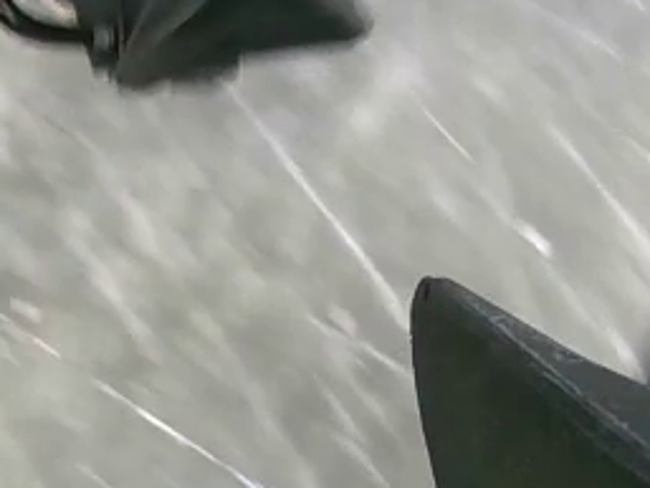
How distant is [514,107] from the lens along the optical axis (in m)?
0.514

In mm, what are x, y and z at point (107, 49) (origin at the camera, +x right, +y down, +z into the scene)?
(-68, -61, 304)

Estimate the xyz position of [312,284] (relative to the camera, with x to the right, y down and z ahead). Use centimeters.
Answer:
(-0.7, 1.8, 45.9)

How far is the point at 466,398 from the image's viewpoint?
12.7 cm

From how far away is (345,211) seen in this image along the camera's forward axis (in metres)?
0.473

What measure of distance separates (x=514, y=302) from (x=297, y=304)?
10.6cm

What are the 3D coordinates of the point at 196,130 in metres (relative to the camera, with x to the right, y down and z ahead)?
(-0.061, -0.054, 0.461)

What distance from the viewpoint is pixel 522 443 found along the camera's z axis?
10.8cm

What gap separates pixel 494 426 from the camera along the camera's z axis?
11.6 cm

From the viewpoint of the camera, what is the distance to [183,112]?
46.2 cm

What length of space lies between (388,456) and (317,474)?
33 mm

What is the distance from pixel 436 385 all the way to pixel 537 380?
0.036m

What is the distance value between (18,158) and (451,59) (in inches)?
8.73

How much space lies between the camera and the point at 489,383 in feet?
0.386

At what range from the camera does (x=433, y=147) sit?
0.495 metres

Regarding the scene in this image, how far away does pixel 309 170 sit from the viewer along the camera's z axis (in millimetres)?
473

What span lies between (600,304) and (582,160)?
0.073 meters

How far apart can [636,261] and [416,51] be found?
14.8cm
